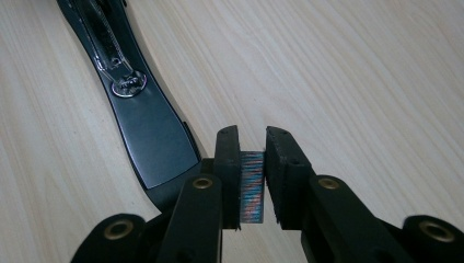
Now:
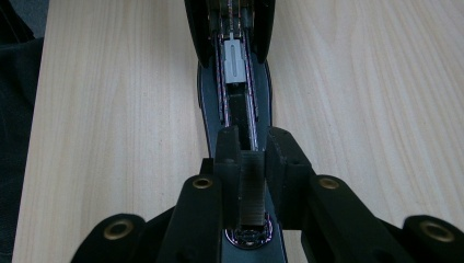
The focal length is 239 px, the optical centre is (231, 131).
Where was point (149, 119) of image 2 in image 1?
[31, 49]
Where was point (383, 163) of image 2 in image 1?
[219, 18]
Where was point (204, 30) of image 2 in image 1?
out of view
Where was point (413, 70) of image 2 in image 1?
out of view
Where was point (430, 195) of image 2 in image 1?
[255, 27]
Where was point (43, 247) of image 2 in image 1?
out of view
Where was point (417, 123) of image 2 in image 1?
out of view
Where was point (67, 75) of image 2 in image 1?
out of view
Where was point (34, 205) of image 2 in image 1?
out of view
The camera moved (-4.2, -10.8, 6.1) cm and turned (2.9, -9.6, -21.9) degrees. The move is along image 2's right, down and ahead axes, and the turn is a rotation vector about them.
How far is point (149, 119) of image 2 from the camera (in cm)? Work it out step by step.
Same point in image 1: (31, 49)
Lens distortion: small
Without the rotation = (31, 49) rotated by (-2.9, 9.6, 21.9) degrees = (129, 16)
Disparity in y = 16 - 119 = -103 px
Pixels from centre = 16 - 131 = -115 px
Depth = (focal length * move down - pixels from centre * move ahead) / disparity = (239 * (-10.8) - (-115) * 6.1) / (-103) = (-2581.2 - (-701.5)) / (-103) = -1879.7 / (-103) = 18.2 cm
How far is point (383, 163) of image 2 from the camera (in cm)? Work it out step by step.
Same point in image 1: (219, 18)
Lens distortion: small
Without the rotation = (219, 18) rotated by (-2.9, 9.6, 21.9) degrees = (299, 41)
Disparity in y = 41 - 163 = -122 px
Pixels from centre = 41 - 131 = -90 px
Depth = (focal length * move down - pixels from centre * move ahead) / disparity = (239 * (-10.8) - (-90) * 6.1) / (-122) = (-2581.2 - (-549)) / (-122) = -2032.2 / (-122) = 16.7 cm
